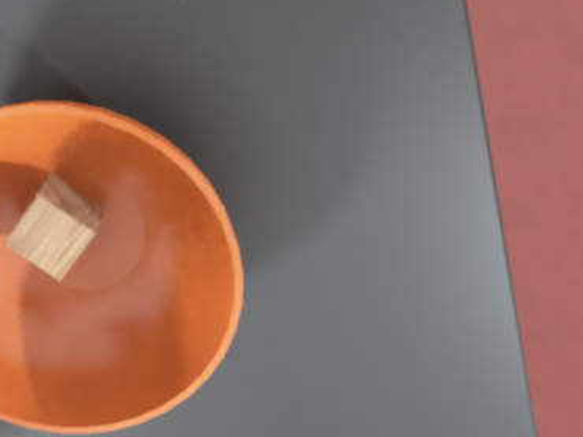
**What distance separates the cube at column 55, row 227 from the camera? Use centimeters.**
31.5 cm

**please estimate depth for the spot at column 372, row 346
Use centimeters.**
38.5 cm

**how far between the spot at column 240, row 338 and the spot at column 393, row 169
Use centimeters.**
10.9 cm

**Estimate how far from the lens the bowl at column 81, row 325 is. Use centimeters.**
35.8 cm

**camera to the spot at column 240, row 338 distance pls
Use centimeters.**
37.8 cm

